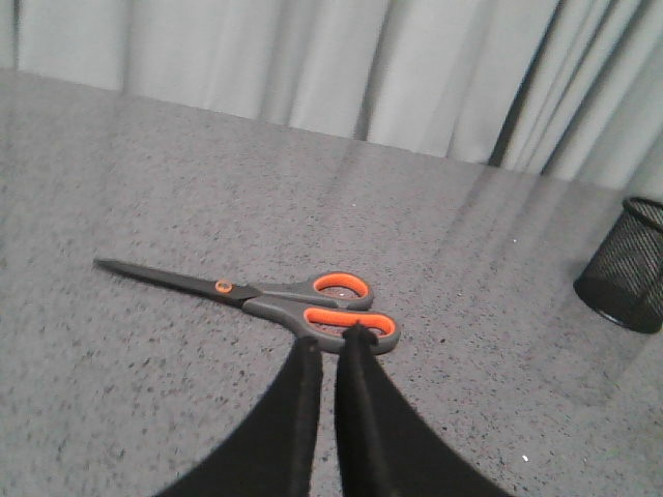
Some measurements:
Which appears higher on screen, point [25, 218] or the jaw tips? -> point [25, 218]
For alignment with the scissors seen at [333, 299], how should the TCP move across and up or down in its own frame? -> right by 0.004 m, down by 0.098 m
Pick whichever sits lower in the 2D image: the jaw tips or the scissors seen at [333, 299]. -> the jaw tips
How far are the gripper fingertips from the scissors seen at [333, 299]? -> 0.237 m
